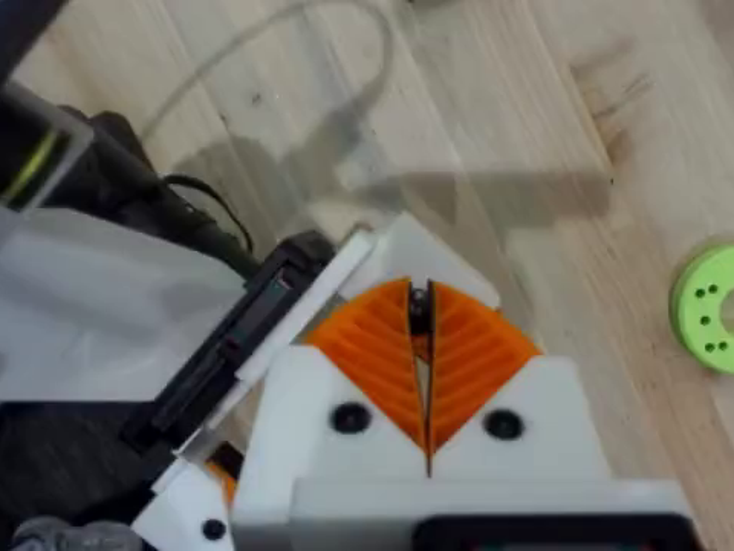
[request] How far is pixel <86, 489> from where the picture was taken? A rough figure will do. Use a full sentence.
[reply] Measured from the camera, pixel <86, 489> is 138 cm away.
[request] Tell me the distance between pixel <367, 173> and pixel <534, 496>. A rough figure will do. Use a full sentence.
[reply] Pixel <367, 173> and pixel <534, 496> are 31 cm apart.
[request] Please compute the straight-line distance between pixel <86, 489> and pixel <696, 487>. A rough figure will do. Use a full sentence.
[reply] The 3D distance between pixel <86, 489> and pixel <696, 487> comes to 137 cm.
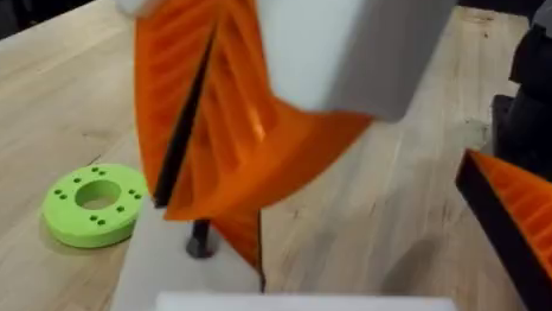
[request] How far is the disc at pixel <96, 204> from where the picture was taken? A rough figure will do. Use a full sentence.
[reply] Measured from the camera, the disc at pixel <96, 204> is 38 cm away.
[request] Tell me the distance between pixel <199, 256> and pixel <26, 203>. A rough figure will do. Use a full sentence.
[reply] Pixel <199, 256> and pixel <26, 203> are 32 cm apart.
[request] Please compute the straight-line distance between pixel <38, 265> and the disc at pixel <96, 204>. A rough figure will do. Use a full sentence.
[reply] The 3D distance between pixel <38, 265> and the disc at pixel <96, 204> comes to 7 cm.
